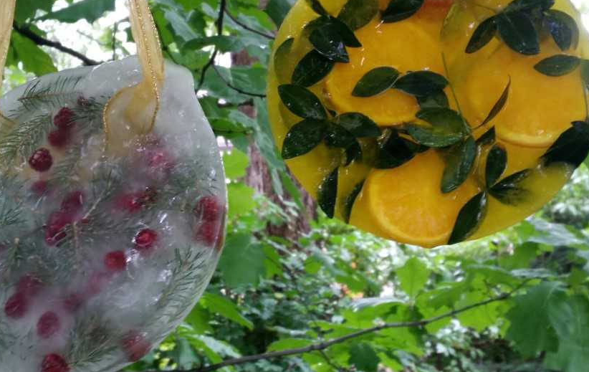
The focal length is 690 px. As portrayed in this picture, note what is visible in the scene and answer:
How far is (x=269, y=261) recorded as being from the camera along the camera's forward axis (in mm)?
1876

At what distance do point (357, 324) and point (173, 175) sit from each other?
119cm

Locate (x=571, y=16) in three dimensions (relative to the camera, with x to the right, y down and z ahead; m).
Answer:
(0.20, -0.13, 0.52)

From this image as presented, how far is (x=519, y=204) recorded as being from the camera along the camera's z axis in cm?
54

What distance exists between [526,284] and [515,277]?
1.5 inches

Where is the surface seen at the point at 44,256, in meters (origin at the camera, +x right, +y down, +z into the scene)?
(-0.18, 0.05, 0.48)

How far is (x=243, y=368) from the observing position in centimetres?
369

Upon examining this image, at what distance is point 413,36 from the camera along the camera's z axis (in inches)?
20.7

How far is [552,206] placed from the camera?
5.33 meters

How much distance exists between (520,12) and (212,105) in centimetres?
88

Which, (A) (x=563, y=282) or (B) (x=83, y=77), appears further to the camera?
(A) (x=563, y=282)

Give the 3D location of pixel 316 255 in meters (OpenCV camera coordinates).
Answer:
(0.07, 0.21, 2.14)

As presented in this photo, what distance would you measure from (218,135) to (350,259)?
2756 mm

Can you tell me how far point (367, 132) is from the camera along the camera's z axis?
0.52 meters

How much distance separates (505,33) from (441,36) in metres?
0.05

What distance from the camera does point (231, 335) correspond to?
3.58 metres

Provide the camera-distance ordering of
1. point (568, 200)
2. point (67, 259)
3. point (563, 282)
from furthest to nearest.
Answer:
point (568, 200) → point (563, 282) → point (67, 259)

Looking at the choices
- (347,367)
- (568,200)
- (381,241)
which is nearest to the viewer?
(347,367)

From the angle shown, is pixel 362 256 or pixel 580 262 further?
pixel 362 256

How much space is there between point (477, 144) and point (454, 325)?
4.07m

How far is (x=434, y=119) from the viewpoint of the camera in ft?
1.65

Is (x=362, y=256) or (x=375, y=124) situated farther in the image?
(x=362, y=256)

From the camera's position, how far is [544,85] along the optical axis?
0.51 metres
